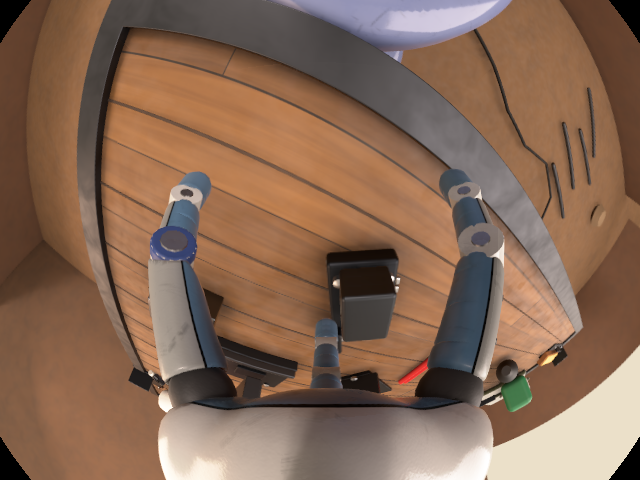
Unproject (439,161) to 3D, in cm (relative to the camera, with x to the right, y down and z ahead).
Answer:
(13.2, -8.7, 21.6)

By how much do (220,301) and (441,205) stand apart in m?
0.349

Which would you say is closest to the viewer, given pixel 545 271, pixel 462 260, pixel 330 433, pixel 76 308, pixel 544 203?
pixel 330 433

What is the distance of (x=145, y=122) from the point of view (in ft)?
0.614

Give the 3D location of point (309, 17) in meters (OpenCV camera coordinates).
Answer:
(-0.009, -0.194, 0.129)

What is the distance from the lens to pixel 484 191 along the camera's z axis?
0.709ft

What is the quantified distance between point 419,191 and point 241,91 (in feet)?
0.718

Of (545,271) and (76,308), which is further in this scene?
(76,308)

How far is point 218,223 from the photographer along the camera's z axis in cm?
26.5

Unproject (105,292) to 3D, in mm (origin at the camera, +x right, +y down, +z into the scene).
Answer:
(-504, 123, 351)

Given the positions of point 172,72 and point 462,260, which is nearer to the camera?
point 462,260

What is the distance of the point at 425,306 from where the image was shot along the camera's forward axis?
350 mm

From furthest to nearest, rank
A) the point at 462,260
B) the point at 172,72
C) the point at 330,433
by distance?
1. the point at 172,72
2. the point at 462,260
3. the point at 330,433

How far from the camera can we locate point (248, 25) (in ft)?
0.429

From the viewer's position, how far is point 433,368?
0.047 meters

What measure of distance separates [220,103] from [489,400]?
1636mm

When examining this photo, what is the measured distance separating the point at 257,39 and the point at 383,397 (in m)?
0.242

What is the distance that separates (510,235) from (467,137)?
0.636 ft

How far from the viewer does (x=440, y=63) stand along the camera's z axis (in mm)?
697

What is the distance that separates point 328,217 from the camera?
0.259 meters

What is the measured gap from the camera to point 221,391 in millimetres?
42

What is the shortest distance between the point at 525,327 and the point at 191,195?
31.75 inches

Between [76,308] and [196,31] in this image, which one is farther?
[76,308]
